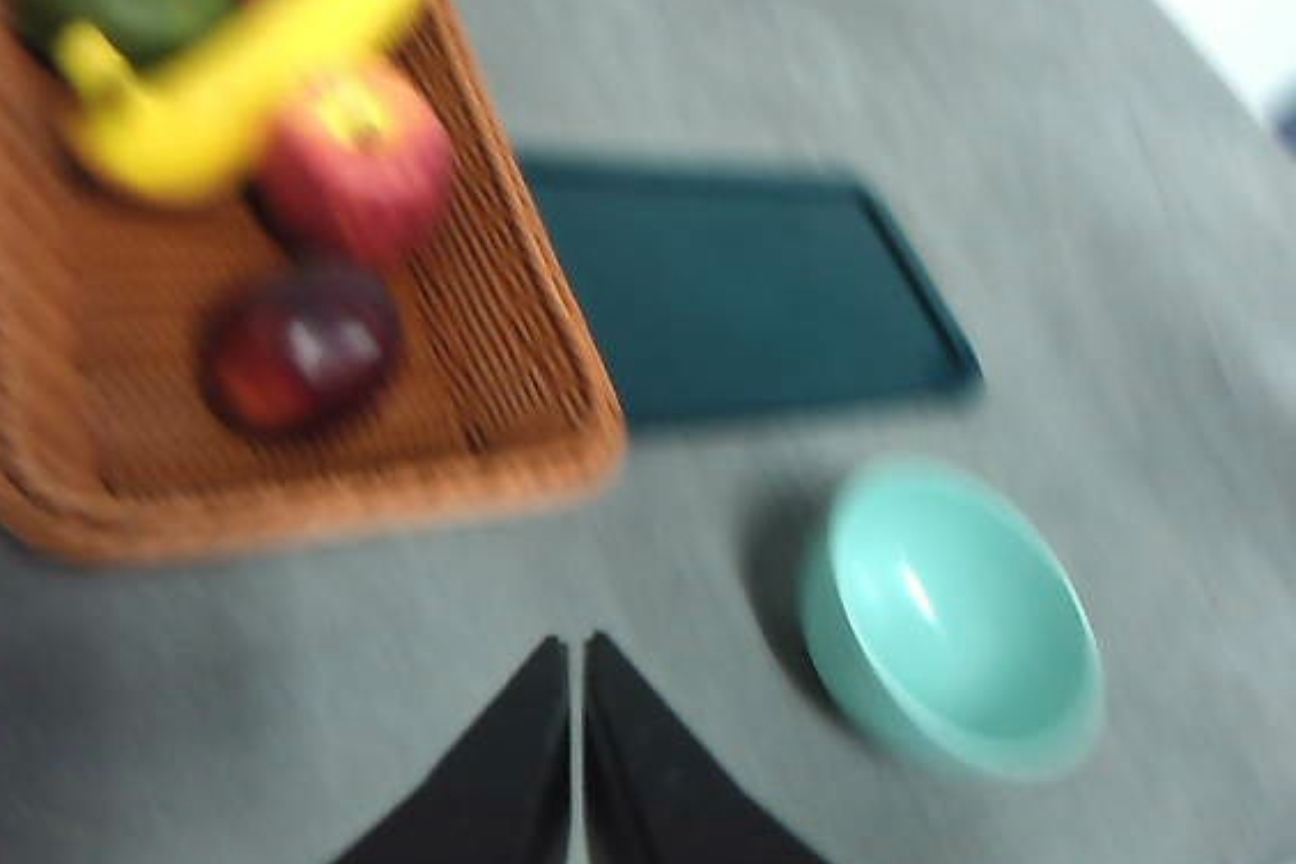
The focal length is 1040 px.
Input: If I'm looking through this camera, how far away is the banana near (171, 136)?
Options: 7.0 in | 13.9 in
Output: 13.9 in
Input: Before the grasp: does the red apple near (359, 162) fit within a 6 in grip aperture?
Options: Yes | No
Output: Yes
